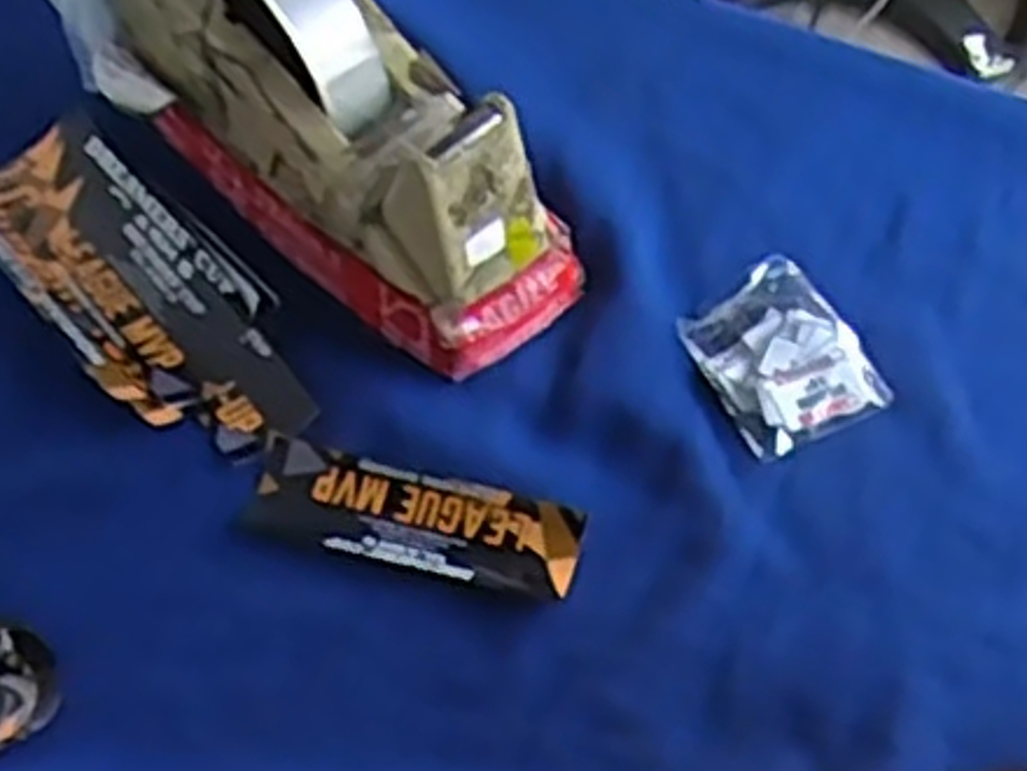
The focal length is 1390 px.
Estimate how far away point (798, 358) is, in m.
0.545
